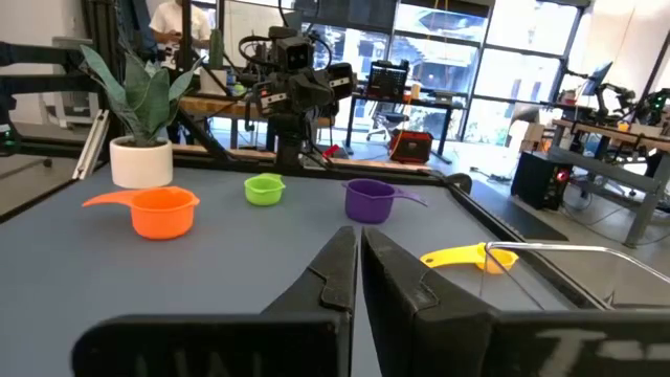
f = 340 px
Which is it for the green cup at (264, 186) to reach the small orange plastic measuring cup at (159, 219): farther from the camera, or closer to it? closer
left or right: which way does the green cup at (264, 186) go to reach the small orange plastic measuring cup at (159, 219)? left
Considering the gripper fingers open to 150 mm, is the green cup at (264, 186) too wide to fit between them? no
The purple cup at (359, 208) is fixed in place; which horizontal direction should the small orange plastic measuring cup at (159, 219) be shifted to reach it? right
